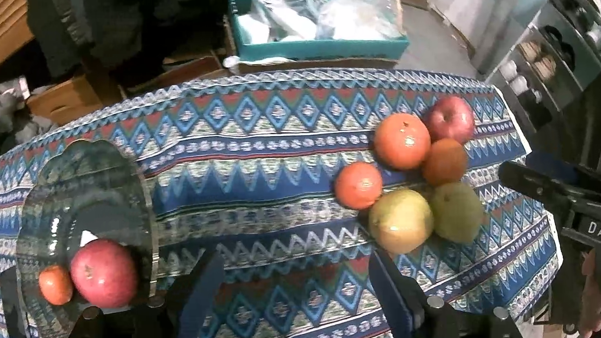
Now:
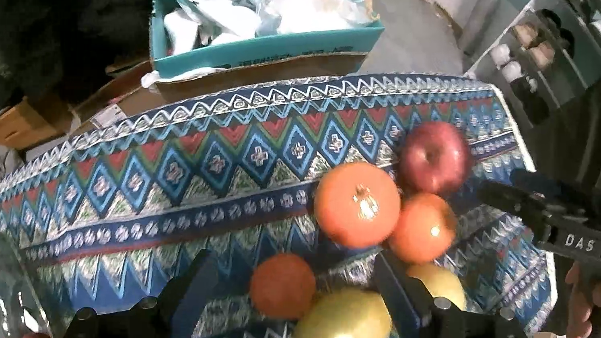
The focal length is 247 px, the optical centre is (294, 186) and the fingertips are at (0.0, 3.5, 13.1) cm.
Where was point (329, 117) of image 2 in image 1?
[379, 91]
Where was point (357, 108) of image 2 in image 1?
[396, 89]
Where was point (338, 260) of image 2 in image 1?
[389, 184]
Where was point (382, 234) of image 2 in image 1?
[418, 158]
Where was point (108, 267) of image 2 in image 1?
[219, 169]
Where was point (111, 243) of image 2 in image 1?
[224, 151]
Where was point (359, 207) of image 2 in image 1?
[404, 136]
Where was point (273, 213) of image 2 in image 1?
[346, 146]
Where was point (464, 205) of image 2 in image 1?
[474, 164]
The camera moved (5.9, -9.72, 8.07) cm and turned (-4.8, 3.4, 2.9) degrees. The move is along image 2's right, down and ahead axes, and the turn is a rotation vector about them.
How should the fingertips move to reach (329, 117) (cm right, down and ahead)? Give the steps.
In image 1: (379, 91)
Lens distortion: too large to triangulate
Depth ≈ 21.9 cm
Right of the camera ≈ 3.2 cm
Down from the camera ≈ -6.3 cm
Offset = (right, down, depth) − fingertips = (3.2, -6.3, 21.9) − (0.0, 3.5, 13.1) = (3.2, -9.8, 8.8) cm
Between the fingers? no
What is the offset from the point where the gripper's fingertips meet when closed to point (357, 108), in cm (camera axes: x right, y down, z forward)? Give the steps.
In image 1: (396, 89)
Lens distortion: too large to triangulate
Depth ≈ 22.9 cm
Right of the camera ≈ 6.1 cm
Down from the camera ≈ -7.7 cm
Offset = (right, down, depth) − fingertips = (6.1, -7.7, 22.9) − (0.0, 3.5, 13.1) = (6.1, -11.2, 9.8) cm
Between the fingers? no
